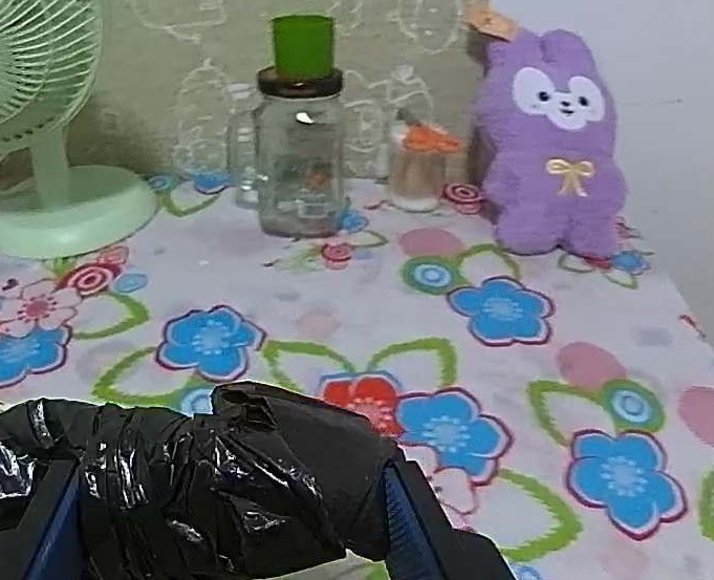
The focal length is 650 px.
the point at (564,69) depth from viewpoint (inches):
23
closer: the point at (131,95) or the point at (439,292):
point at (439,292)
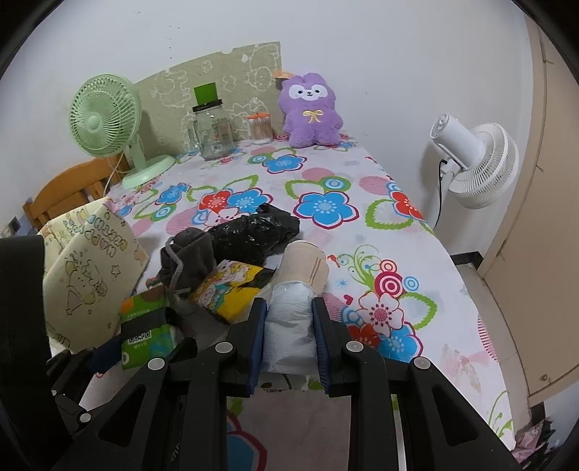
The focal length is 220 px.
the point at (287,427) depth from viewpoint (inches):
4
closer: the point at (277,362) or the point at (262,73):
point at (277,362)
